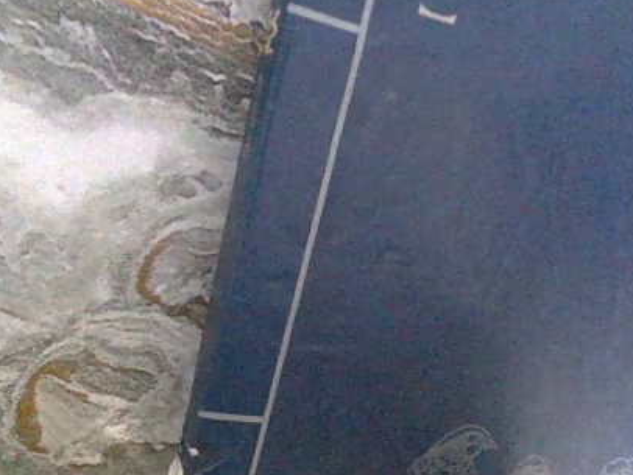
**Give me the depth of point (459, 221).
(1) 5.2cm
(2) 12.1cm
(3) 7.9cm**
3

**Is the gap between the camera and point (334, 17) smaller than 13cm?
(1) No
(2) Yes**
2

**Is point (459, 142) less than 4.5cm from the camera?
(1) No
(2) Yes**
1

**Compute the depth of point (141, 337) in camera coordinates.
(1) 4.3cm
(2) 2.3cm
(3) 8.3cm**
3

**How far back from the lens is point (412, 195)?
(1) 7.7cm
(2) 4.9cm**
1

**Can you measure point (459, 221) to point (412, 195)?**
0.7cm

